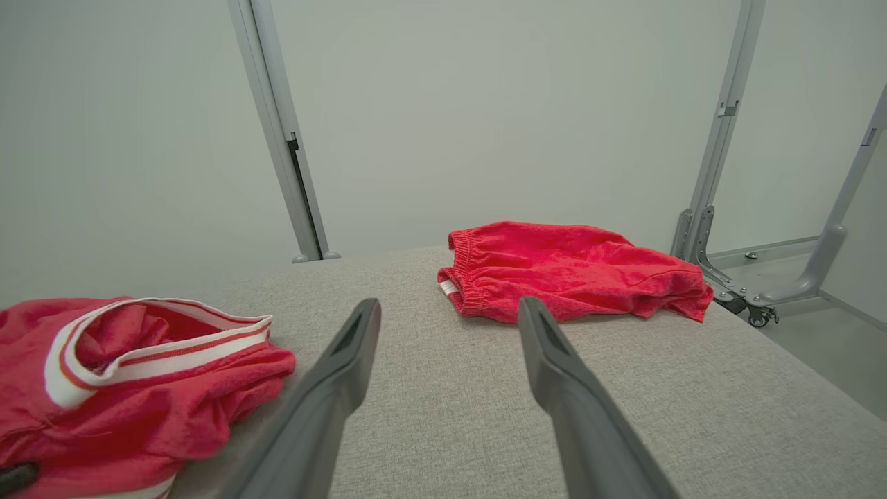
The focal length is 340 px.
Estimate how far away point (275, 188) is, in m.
0.72
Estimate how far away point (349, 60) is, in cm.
64.4
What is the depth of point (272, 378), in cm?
23.2
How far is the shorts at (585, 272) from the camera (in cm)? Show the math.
Real span ≈ 24.1 cm
Edges: (438, 272), (700, 272)
Span in pixels = 700 − 438 = 262 px
Depth = focal length × real span ÷ span in pixels = 340 × 24.1 ÷ 262 = 31.3 cm
